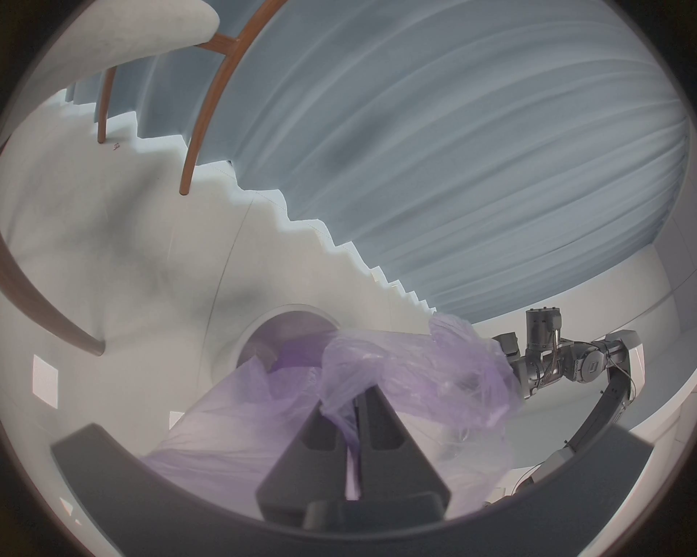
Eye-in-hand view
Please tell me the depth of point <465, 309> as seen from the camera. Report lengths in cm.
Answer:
141.1 cm
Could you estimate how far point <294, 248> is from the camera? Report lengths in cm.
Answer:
64.1 cm
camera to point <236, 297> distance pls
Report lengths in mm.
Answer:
432 mm
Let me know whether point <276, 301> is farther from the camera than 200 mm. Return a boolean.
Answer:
true
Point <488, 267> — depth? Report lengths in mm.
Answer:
923 mm
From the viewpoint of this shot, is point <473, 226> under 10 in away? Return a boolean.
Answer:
false
